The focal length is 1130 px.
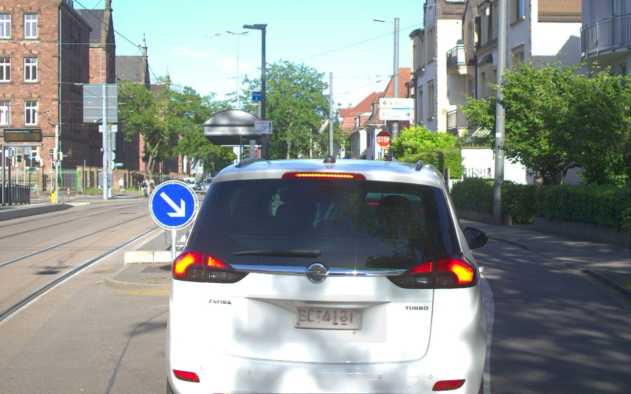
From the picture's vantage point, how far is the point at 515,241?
90.3 ft

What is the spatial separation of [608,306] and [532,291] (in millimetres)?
1848

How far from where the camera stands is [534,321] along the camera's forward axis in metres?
12.5

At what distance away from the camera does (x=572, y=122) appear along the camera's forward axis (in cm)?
3034

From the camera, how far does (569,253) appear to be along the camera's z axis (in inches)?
925

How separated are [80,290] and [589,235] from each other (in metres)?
15.5

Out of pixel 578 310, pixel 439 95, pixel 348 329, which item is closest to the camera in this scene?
pixel 348 329

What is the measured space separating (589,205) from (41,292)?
1568 centimetres

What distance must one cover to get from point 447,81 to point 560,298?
174 feet

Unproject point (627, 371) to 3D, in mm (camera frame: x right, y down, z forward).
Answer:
(2618, 1483, 9397)

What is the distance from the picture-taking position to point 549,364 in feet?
31.9

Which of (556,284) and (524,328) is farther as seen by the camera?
(556,284)

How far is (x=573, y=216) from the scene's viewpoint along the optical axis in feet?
92.7

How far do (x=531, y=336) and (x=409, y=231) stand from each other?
19.4 ft

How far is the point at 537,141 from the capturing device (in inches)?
1352

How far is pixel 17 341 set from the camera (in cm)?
1040

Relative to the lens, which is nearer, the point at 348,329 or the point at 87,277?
the point at 348,329

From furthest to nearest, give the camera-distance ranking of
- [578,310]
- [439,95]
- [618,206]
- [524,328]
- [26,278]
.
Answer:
[439,95]
[618,206]
[26,278]
[578,310]
[524,328]

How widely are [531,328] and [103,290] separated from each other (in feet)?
19.7

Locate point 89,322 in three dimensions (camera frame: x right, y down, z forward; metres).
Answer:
(-2.35, 1.35, 11.82)

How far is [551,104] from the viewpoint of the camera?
30.1 m

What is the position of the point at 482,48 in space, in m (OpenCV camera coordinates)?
(9.92, -8.40, 65.94)
